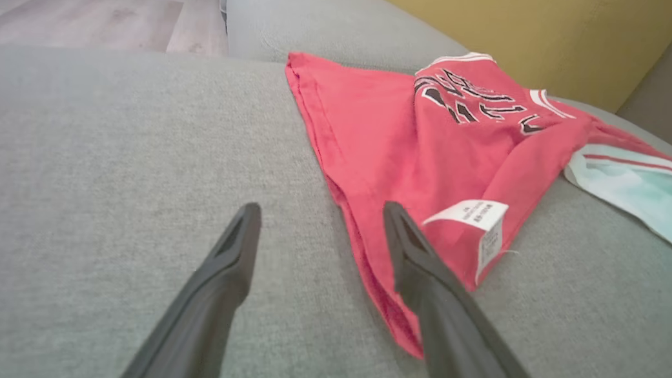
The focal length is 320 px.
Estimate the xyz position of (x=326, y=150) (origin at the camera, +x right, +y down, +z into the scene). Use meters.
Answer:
(-0.007, -0.026, 0.211)

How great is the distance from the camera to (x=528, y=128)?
0.276 m

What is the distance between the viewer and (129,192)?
156 millimetres

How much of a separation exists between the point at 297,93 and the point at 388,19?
1.954ft

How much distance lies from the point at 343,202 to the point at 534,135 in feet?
0.584

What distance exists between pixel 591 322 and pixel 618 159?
20.5cm

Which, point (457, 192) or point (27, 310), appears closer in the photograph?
point (27, 310)

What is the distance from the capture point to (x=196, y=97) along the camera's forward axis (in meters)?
0.242

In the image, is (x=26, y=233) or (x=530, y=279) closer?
(x=26, y=233)

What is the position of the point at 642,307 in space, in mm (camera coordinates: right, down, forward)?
(178, 69, 184)

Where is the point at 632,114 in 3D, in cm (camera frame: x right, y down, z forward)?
(71.7, -18.1, 76.9)

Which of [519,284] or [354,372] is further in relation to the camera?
[519,284]

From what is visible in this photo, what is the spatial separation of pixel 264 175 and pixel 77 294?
0.342 ft

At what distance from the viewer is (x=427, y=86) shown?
285mm

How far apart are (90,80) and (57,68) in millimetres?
43

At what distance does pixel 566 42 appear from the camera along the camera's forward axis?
0.659 m

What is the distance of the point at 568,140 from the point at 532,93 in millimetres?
217

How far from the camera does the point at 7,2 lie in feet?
4.388

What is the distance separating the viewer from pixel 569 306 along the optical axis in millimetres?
170

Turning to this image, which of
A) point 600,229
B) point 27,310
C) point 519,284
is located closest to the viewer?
point 27,310

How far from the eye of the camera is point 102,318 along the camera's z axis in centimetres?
11.3

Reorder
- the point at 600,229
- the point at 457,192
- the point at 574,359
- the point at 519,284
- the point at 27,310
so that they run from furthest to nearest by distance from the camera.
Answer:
1. the point at 600,229
2. the point at 457,192
3. the point at 519,284
4. the point at 574,359
5. the point at 27,310

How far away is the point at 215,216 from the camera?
158 millimetres
